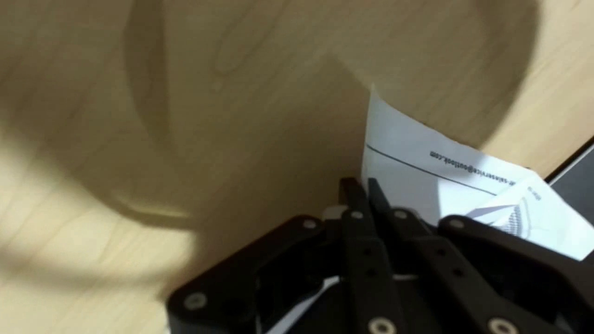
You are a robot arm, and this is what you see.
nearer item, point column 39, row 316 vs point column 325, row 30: point column 325, row 30
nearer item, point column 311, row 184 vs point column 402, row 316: point column 402, row 316
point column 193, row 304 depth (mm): 83
